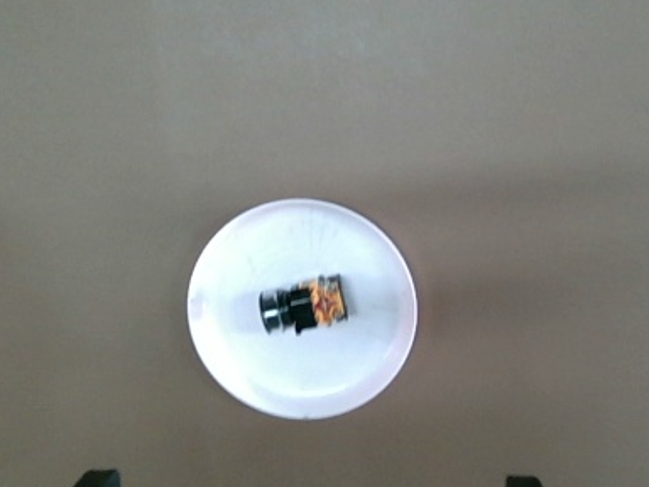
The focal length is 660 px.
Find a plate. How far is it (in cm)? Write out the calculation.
Position in the image: (321, 372)
Opposite edges: (188, 309), (416, 309)
Size in pixels = 416 - 188 = 228 px
Physical size ≈ 18.5 cm
Distance from the camera = focal length * physical size / size in pixels = 660 * 18.5 / 228 = 53.6 cm
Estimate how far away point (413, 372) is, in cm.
55.6
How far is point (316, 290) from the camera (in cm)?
51.5
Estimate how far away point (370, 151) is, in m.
0.52
